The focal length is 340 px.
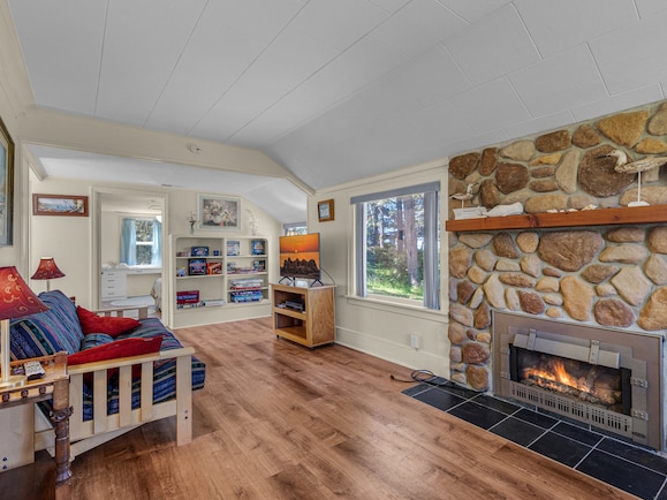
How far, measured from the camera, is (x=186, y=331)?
4999 millimetres

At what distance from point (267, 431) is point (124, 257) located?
645cm

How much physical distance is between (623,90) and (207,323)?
17.9 feet

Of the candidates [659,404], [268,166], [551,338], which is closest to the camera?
[659,404]

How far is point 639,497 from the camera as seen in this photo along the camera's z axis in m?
1.66

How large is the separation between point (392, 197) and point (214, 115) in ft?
6.36

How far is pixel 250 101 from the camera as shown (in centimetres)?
287

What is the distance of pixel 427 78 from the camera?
2.40 m

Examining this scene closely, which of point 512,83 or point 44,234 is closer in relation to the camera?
point 512,83

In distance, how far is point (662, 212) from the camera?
1.86 metres

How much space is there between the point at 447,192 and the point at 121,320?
311cm

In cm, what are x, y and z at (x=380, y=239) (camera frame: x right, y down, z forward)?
(54, -13, 394)

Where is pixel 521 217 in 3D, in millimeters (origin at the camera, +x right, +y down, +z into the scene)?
(1320, -231, 2424)

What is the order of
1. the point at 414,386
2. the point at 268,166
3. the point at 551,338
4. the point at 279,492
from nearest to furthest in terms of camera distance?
1. the point at 279,492
2. the point at 551,338
3. the point at 414,386
4. the point at 268,166

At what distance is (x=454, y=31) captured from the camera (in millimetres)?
1987

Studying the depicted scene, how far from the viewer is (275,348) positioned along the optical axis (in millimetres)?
4106

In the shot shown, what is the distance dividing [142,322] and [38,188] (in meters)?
2.83

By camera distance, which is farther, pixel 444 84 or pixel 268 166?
pixel 268 166

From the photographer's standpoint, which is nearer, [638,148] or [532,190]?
[638,148]

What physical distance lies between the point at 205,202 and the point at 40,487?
4.46 metres

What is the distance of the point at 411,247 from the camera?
3.56m

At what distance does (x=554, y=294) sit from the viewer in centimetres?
243

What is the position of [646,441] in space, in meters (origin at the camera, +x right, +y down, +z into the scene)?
(1.83, 1.12, 2.05)
